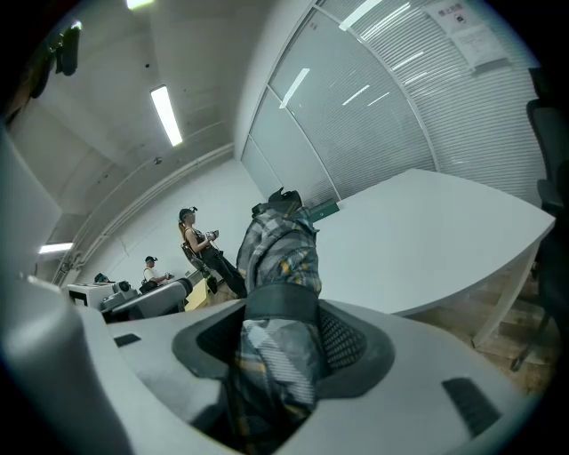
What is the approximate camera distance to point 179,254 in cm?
257.4

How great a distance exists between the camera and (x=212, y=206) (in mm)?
2888

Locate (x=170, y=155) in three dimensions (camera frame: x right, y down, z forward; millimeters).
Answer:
(-2626, -1693, 2290)

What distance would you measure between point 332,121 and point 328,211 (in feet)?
3.11

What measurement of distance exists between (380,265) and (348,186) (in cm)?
128.8

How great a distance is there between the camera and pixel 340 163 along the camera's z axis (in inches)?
50.22

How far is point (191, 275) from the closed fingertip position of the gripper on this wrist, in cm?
319.0

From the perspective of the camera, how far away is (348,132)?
100.2cm

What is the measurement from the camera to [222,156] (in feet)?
9.74

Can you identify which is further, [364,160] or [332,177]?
[332,177]

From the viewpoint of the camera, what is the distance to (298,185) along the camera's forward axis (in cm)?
204.0

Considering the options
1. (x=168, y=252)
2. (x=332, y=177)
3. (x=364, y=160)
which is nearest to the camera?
(x=364, y=160)

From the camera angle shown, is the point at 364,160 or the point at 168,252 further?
the point at 168,252

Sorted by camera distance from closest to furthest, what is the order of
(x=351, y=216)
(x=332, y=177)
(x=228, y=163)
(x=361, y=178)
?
(x=351, y=216)
(x=361, y=178)
(x=332, y=177)
(x=228, y=163)

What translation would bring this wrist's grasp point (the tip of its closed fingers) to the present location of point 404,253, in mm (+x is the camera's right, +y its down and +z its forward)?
(326, 13, 176)

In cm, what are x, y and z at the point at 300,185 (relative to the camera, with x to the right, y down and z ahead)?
(23.7, -67.3, 201.1)

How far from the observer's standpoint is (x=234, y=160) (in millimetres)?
3069

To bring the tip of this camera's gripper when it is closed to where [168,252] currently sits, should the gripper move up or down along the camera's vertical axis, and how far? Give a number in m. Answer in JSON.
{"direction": "down", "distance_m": 0.499}

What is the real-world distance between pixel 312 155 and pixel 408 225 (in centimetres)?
143.6

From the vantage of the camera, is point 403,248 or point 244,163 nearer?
point 403,248

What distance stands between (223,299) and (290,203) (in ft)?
9.13

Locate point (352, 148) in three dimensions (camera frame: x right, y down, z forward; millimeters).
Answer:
(640, -756, 1080)

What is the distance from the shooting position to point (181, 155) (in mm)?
2521

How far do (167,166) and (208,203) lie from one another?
4.663ft

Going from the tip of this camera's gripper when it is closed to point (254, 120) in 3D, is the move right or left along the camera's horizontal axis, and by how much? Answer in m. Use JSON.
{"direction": "left", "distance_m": 0.476}

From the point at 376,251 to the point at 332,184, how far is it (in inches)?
53.45

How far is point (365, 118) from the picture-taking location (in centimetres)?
81.1
